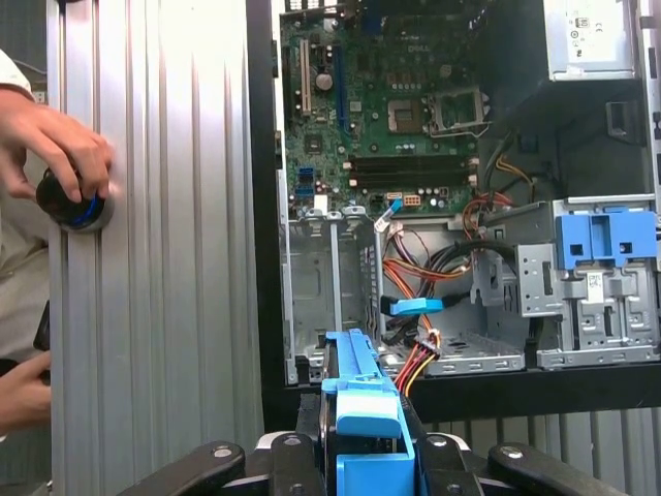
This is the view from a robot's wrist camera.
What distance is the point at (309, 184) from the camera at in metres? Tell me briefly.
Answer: Maybe 0.478 m.
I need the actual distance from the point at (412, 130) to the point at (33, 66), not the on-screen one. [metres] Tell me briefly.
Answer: Looks like 1.424 m.
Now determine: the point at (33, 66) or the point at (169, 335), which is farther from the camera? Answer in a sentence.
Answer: The point at (33, 66) is farther.
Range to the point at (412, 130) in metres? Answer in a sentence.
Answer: The depth is 0.486 m.
